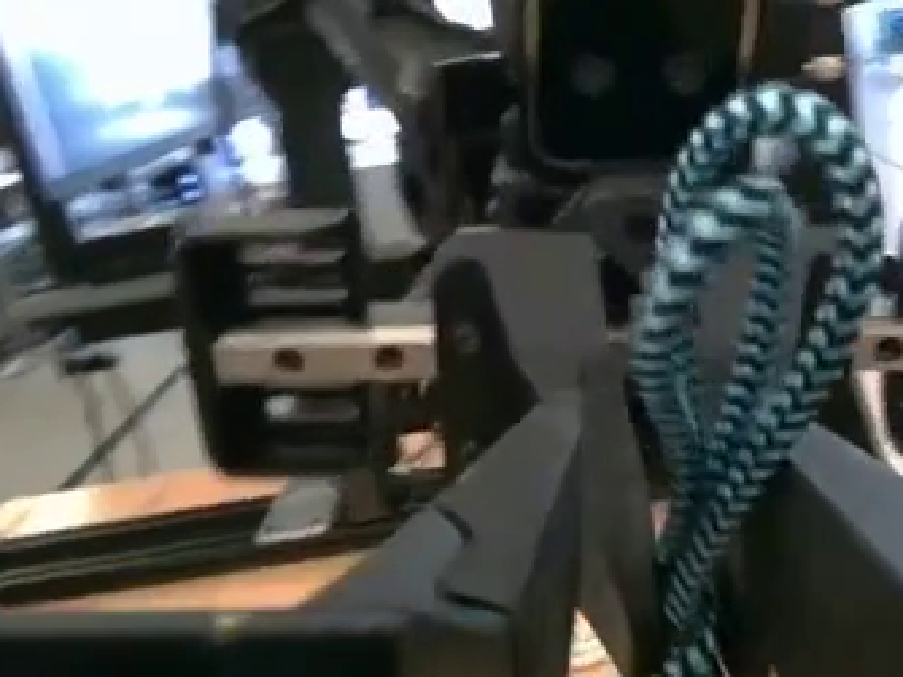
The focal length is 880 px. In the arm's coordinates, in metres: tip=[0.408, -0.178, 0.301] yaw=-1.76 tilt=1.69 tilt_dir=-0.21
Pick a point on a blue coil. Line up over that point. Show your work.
Blue coil: at (729, 206)
Where the gripper would land: (662, 508)
Offset right in the image ~ 0.008 m
Offset up in the image ~ -0.023 m, ignoring height (the point only appears above the landing spot because of the viewpoint)
Image right, in the arm's axes = (cos(yaw), sin(yaw)) = (cos(-1.76), sin(-1.76)) = (-0.188, -0.982)
Image up, in the arm's axes = (-sin(yaw), cos(yaw)) = (0.982, -0.188)
Move = offset right * image right + offset up * image up = 0.008 * (-0.188, -0.982) + (-0.023) * (0.982, -0.188) = (-0.024, -0.004) m
New position = tip + move = (0.408, -0.178) + (-0.024, -0.004) = (0.384, -0.182) m
Length of the move = sqrt((-0.024)**2 + (-0.004)**2) = 0.024 m
Lined up before the move (within 0.02 m)? 0.024 >= 0.02, so no
